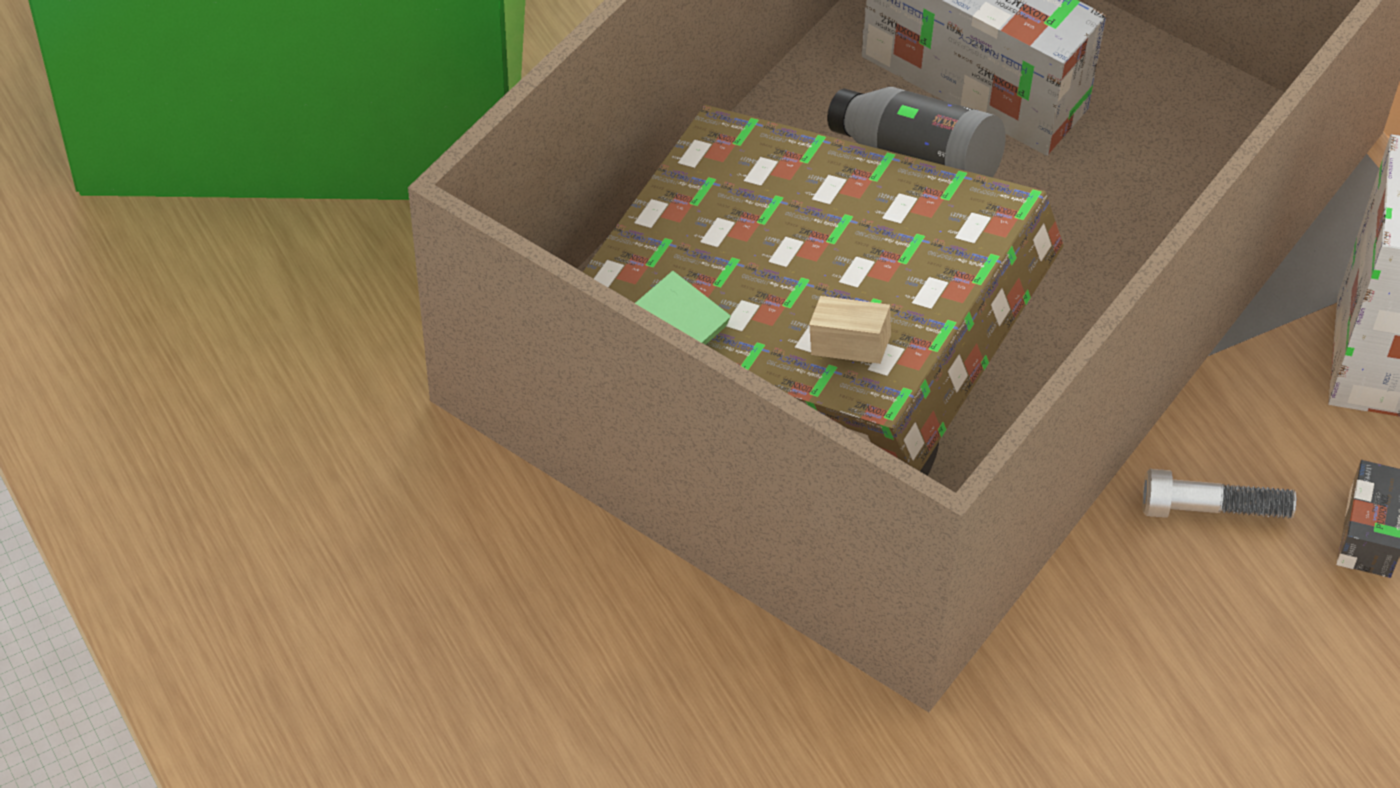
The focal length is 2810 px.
**Is pixel (535, 56) further away from the camera than pixel (895, 683)? Yes or no?**
yes

**Depth reading at the box at (840, 239) in meters?**
about 1.79 m

**Please tell me the depth of the bolt at (1212, 497) as seen from the camera. In meters, please.**
about 1.82 m

**Can you tell how far the block at (850, 329) is from the camera in meters?**
about 1.70 m

**distance from camera to the bottle at (920, 128) in meters?**
about 1.81 m

